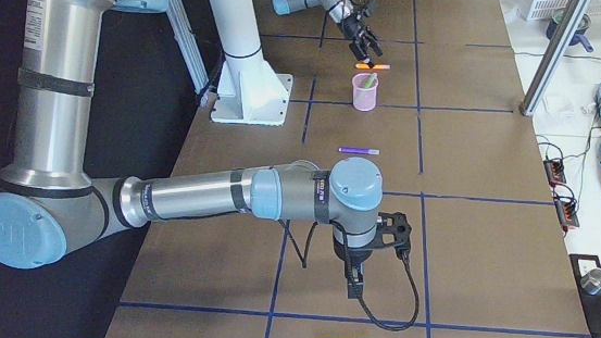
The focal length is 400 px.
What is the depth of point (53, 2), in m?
0.527
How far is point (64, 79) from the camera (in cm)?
55.7
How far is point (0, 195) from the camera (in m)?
0.549
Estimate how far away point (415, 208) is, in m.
1.212
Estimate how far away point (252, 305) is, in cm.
103.4
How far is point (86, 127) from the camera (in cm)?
60.8
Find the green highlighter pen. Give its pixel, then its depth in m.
(372, 78), 1.421 m
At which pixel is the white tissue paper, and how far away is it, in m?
(552, 102), 1.623 m
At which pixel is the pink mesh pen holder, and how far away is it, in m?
(364, 89), 1.382 m
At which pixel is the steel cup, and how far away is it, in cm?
(593, 280), 108.2 cm
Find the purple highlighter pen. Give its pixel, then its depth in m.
(370, 151), 1.339 m
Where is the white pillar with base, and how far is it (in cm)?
(250, 91), 138.3 cm
